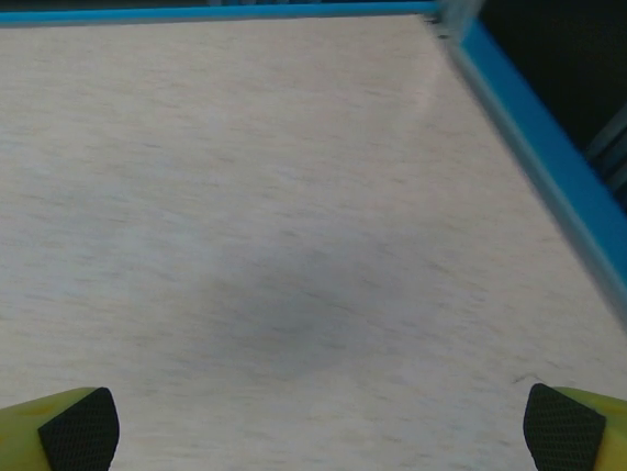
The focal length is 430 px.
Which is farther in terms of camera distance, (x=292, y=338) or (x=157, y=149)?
(x=157, y=149)

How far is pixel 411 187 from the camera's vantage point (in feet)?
1.13

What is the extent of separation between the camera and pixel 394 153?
0.36 m

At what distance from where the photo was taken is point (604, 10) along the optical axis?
362 millimetres

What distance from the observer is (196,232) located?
0.972 ft

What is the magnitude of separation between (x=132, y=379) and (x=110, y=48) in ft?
0.99

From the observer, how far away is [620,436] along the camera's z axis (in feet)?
0.21

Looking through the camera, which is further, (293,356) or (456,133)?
(456,133)

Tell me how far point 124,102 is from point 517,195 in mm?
332

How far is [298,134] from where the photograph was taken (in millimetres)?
360

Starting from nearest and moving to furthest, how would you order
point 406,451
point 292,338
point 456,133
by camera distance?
point 406,451, point 292,338, point 456,133

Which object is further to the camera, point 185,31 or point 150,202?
point 185,31

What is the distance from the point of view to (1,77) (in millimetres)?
354

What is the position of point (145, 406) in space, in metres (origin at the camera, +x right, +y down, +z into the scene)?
(-0.092, 0.094, 0.231)

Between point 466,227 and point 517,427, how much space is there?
0.472 ft

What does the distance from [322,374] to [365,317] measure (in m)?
0.05

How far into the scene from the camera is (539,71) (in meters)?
0.44

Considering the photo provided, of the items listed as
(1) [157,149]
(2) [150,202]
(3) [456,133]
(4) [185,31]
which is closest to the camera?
(2) [150,202]

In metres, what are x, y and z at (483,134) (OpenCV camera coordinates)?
(0.154, -0.091, 0.390)

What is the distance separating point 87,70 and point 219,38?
0.12m

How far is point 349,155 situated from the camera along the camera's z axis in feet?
1.16

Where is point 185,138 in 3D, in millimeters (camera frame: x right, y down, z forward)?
(-101, -76, 341)
